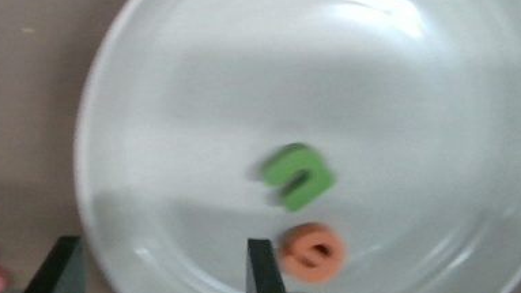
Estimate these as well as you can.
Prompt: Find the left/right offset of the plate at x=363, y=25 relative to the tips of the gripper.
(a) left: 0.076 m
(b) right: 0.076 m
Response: (b) right: 0.076 m

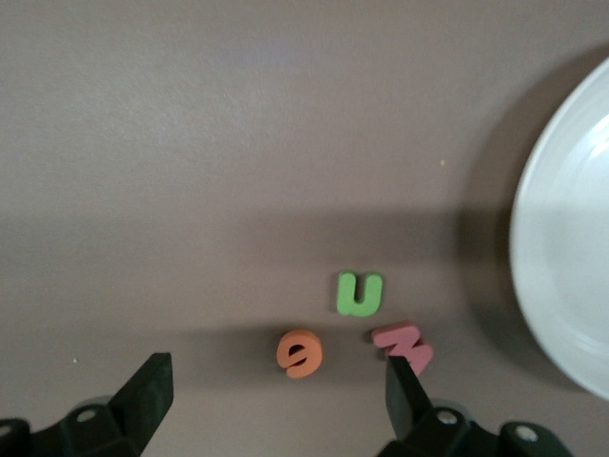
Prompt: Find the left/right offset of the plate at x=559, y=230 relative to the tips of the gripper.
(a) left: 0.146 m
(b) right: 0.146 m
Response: (b) right: 0.146 m

